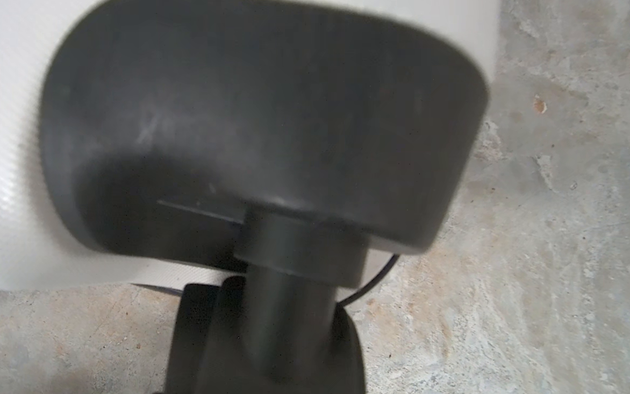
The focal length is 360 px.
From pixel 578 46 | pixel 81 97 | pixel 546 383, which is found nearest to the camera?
pixel 81 97

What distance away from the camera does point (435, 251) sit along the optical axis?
27.2cm

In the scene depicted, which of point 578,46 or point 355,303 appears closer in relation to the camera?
point 355,303

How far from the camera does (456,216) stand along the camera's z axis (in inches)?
10.86

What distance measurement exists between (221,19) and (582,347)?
30.3cm

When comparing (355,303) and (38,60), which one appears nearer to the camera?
(38,60)

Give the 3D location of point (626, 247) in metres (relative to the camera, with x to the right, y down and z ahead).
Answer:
(0.191, 0.031, 0.277)

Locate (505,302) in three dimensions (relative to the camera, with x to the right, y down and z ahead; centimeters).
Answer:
(12.1, 6.6, 27.0)

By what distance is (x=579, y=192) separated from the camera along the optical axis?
11.02 inches

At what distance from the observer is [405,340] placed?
0.264 meters

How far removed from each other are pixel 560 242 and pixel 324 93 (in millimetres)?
276

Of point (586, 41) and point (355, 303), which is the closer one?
point (355, 303)

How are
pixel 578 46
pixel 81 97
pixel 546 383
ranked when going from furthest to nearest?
1. pixel 578 46
2. pixel 546 383
3. pixel 81 97

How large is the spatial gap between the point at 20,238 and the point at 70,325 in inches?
10.42

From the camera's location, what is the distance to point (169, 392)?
6.5cm

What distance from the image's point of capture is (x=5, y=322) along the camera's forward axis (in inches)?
9.99

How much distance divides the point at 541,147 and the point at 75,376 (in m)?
0.375

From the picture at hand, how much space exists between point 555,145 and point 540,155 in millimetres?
11

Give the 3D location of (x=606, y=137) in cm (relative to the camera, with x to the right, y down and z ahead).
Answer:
(18.4, -3.6, 28.5)

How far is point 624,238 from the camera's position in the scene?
27.7 centimetres

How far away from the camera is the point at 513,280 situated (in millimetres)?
272

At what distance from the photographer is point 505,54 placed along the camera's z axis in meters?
0.290

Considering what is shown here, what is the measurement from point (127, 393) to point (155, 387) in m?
0.024
